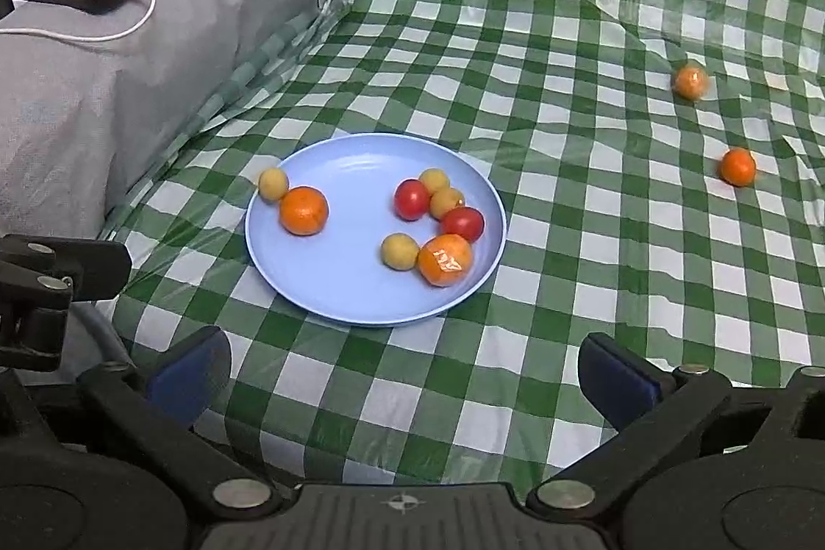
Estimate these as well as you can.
If x runs from the photo's left edge rightward, is the small red tomato at (465, 221)'s x minus the orange fruit at (301, 208)'s x negative? Return JSON. -> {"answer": "no"}
Which way would you flick the small red tomato at (465, 221), right or left from the camera's view, to shrink its gap to the orange fruit at (301, 208)? Return JSON. -> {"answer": "left"}
Is the statement that the blue plate at (334, 275) outsizes the orange fruit at (301, 208) in real life untrue? Return JSON. -> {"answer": "no"}
